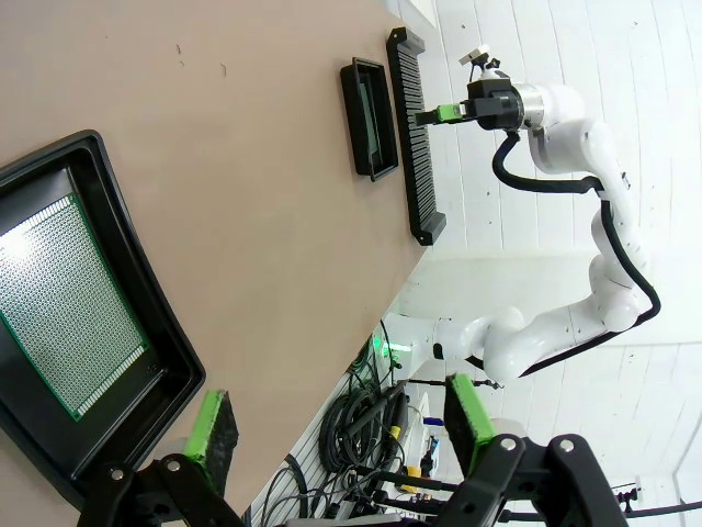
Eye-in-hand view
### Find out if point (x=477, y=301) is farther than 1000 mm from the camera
yes

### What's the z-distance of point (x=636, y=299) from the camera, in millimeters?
It's about 667 mm away.

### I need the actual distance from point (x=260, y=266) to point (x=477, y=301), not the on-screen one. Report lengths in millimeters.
Best guess: 1844 mm.

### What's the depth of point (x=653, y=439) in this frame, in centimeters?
It's about 204.0 cm away.

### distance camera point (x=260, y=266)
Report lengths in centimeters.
37.5 cm.

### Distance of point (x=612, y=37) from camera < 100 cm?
no

